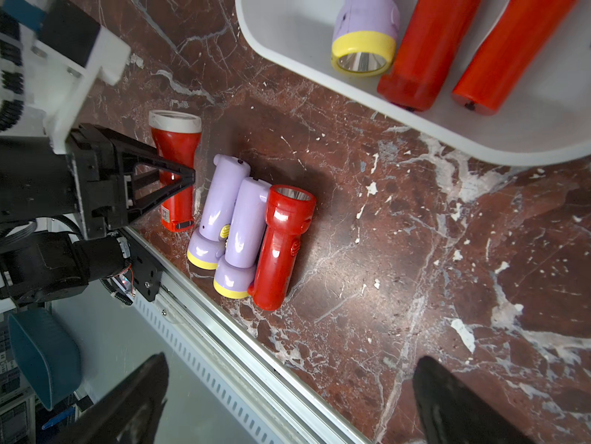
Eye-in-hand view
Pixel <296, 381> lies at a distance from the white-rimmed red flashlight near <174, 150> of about 276 mm.
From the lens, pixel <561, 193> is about 170 mm away.
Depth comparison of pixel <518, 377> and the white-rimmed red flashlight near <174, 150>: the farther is the white-rimmed red flashlight near <174, 150>.
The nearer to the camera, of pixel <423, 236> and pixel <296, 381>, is pixel <423, 236>.
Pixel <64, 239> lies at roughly 346 mm from the camera.
